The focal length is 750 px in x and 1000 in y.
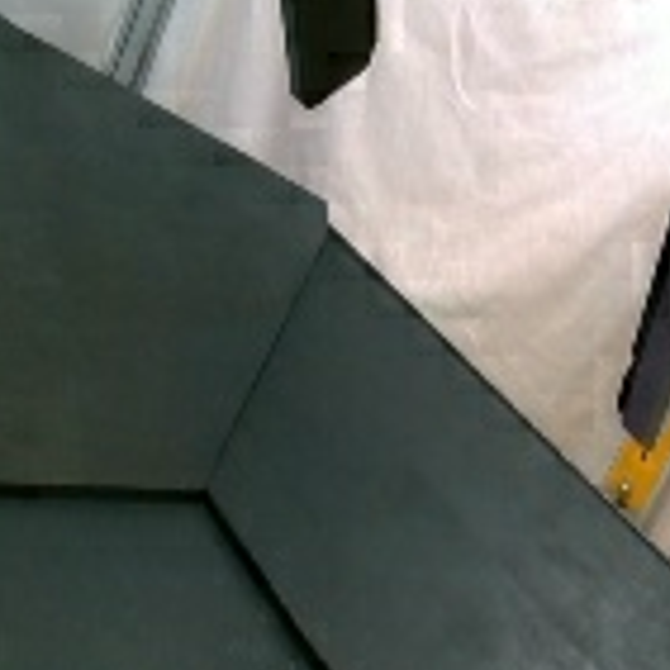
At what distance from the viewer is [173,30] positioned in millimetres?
1002

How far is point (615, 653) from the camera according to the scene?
0.43 metres

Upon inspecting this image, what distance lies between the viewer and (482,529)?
0.49 meters

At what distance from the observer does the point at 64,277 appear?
1.544 ft

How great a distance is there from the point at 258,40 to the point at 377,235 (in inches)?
11.71

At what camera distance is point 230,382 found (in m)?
0.56

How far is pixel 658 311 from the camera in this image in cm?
11.5

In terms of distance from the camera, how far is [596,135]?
637mm

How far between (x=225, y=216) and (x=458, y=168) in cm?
24.7

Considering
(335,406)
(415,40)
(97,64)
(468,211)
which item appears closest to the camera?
(335,406)

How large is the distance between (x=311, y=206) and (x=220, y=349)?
149 millimetres

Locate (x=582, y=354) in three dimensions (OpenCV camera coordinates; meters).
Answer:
(0.204, 0.012, 0.596)

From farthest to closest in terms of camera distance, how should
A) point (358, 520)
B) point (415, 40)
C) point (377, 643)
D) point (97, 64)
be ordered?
1. point (97, 64)
2. point (415, 40)
3. point (358, 520)
4. point (377, 643)

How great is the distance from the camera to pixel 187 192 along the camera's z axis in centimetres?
55.4

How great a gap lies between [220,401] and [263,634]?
141mm

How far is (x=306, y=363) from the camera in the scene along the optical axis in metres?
0.59

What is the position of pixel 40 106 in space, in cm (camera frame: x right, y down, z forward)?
(-17.6, -10.3, 47.4)

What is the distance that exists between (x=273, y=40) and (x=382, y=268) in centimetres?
30.6

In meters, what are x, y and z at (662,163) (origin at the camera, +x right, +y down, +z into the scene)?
(0.268, -0.105, 0.583)

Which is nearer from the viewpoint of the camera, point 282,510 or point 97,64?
point 282,510

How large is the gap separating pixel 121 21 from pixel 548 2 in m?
0.58

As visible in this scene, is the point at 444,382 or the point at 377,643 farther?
the point at 444,382
